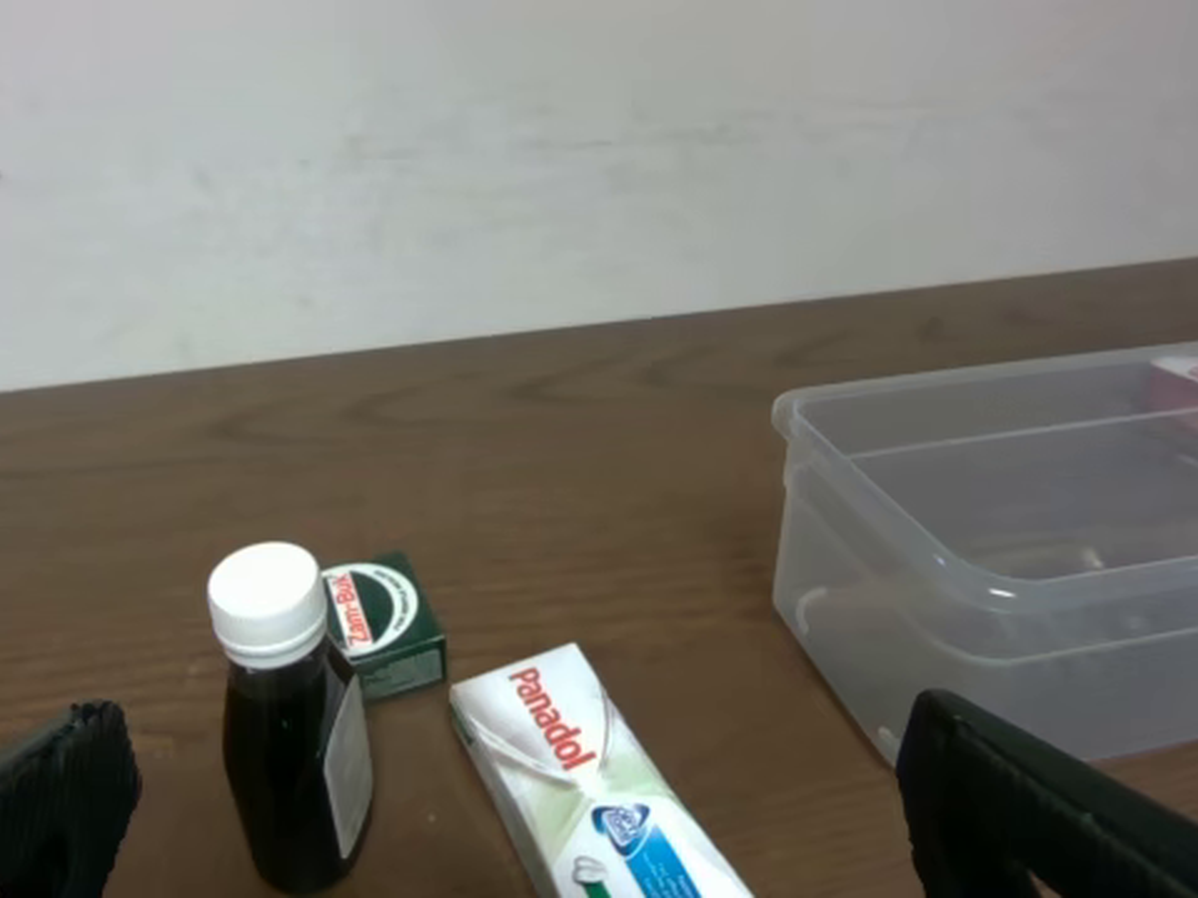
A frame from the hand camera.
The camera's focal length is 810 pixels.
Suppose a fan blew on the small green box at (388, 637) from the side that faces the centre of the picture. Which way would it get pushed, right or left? left
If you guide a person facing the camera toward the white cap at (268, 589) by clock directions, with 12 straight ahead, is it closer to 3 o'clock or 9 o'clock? 3 o'clock
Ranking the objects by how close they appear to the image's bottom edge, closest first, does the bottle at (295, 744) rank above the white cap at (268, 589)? yes
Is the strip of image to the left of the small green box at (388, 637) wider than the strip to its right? no
